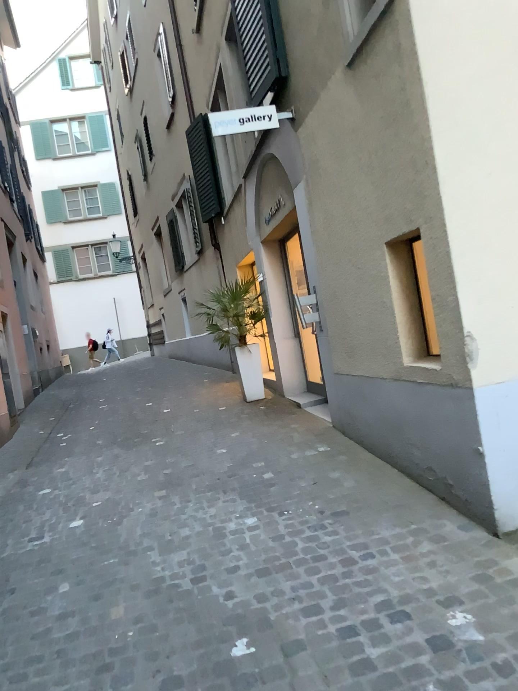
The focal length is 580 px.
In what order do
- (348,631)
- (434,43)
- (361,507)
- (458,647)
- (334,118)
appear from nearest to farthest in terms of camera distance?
1. (458,647)
2. (348,631)
3. (434,43)
4. (361,507)
5. (334,118)

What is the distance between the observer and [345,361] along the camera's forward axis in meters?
4.60

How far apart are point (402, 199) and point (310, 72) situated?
5.39 feet

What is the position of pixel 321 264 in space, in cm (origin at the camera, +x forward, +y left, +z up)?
(469, -51, 60)

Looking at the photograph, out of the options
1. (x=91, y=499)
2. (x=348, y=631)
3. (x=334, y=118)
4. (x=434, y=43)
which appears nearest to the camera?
(x=348, y=631)

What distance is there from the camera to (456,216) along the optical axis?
274cm

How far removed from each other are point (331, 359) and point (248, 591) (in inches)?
103

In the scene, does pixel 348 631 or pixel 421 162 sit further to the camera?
pixel 421 162

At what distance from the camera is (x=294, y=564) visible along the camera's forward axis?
2746 mm

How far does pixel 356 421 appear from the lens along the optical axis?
4.53 meters

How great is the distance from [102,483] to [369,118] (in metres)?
3.28

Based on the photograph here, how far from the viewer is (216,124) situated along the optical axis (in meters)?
4.87

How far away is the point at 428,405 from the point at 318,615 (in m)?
1.40

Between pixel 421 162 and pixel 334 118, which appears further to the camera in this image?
pixel 334 118

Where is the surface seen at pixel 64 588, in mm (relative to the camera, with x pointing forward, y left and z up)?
(2881, 963, -1249)

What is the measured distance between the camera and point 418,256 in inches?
127

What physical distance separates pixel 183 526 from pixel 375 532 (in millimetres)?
1136

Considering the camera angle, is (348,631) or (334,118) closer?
(348,631)

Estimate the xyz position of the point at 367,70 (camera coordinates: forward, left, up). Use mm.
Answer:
(3314, -626, 1536)

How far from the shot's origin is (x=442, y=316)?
9.44 feet

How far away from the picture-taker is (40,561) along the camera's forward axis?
327 centimetres

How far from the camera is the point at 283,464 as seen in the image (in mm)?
4293

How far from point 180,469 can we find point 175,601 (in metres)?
2.00
